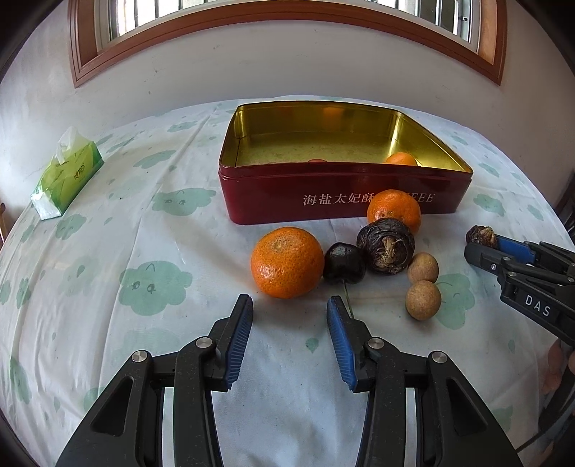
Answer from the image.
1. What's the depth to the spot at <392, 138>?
29.0 centimetres.
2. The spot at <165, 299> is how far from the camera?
12.9 centimetres.
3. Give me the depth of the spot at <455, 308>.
12.2 centimetres.
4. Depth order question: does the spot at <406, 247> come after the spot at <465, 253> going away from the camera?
No.
